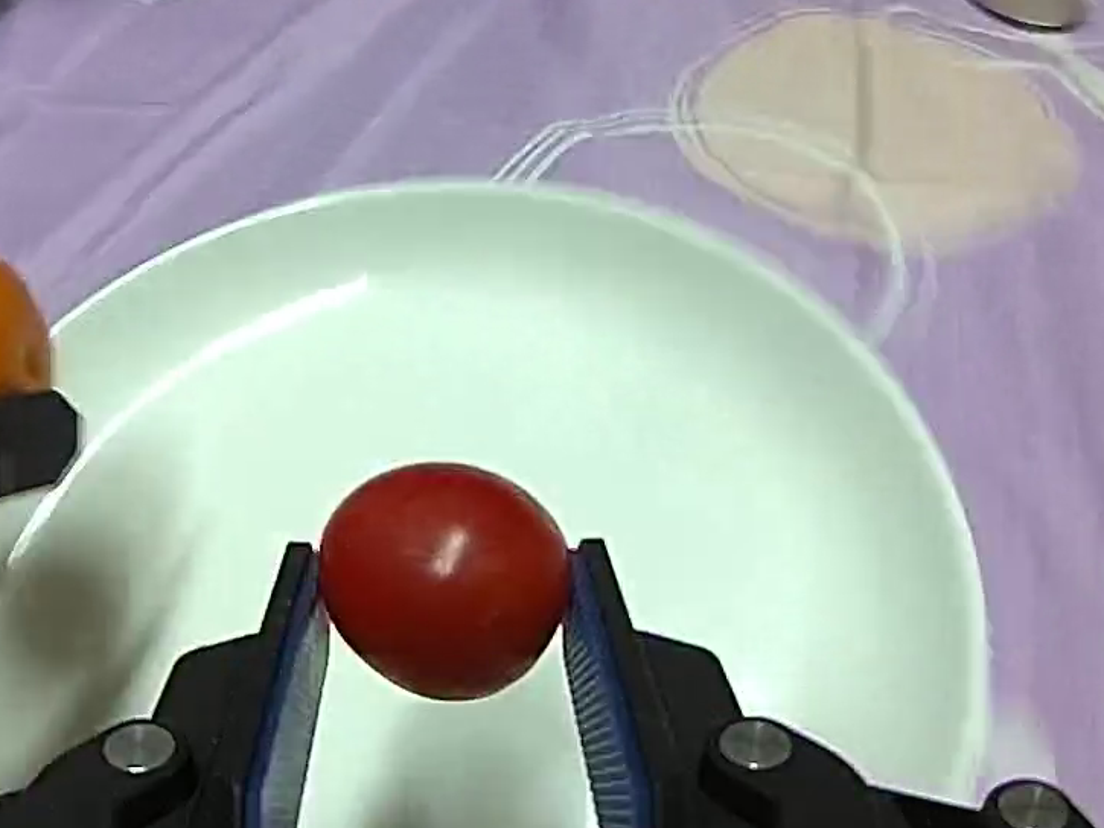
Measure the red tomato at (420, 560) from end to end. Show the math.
Actual span ≈ 3.0 cm
Opposite edges: (338, 506), (546, 644)
Span in pixels = √((546 - 338)² + (644 - 506)²) = 250 px
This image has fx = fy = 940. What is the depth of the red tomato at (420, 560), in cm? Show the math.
Distance = focal length · actual span / span in pixels = 940 · 3.0 / 250 = 11.3 cm
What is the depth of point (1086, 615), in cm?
18.4
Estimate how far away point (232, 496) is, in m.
0.242
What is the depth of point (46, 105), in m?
0.423
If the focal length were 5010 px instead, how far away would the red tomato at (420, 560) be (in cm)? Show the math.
Distance = focal length · actual span / span in pixels = 5010 · 3.0 / 250 = 60.1 cm
